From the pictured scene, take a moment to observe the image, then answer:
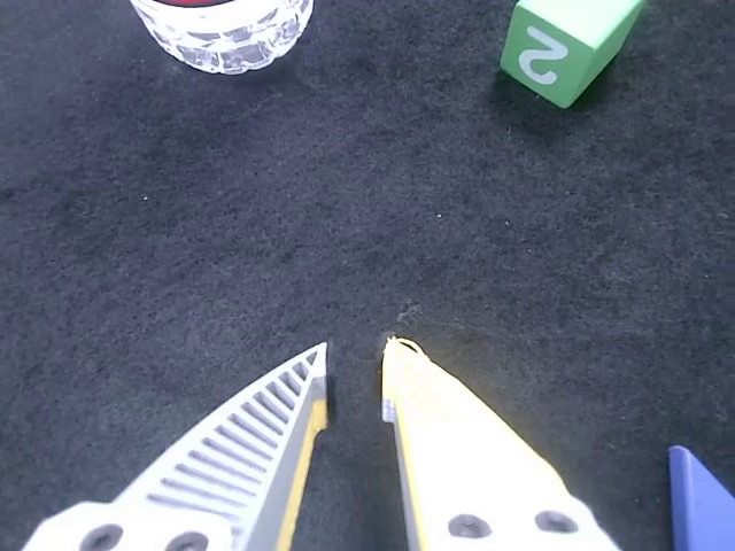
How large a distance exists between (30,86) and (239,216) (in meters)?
0.091

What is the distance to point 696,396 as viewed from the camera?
0.142 m

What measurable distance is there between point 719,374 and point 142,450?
16.0 cm

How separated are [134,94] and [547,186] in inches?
5.45

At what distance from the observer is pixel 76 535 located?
0.228 feet

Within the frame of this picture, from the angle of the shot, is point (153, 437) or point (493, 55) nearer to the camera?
point (153, 437)

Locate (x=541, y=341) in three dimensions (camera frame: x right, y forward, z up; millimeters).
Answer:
(53, 148, -20)

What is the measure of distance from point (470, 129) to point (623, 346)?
0.079m

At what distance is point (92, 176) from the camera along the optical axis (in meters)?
0.169

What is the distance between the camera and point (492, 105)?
16.9 centimetres

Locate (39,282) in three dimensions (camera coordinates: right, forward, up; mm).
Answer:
(-96, 160, -4)

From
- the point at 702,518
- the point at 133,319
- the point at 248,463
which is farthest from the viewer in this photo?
the point at 133,319

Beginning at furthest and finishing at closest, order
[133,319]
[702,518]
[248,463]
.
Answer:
1. [133,319]
2. [702,518]
3. [248,463]

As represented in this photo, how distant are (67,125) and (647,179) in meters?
0.187

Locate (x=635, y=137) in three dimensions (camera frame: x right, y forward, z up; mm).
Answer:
(87, 164, 41)

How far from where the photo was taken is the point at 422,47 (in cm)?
17.7

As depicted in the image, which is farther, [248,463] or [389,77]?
[389,77]

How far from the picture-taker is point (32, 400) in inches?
5.89

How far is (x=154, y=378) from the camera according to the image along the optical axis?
150mm

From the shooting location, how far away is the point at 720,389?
5.61 inches

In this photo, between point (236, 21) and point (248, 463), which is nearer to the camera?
point (248, 463)

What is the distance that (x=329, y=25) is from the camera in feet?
0.595

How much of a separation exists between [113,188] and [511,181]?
126mm
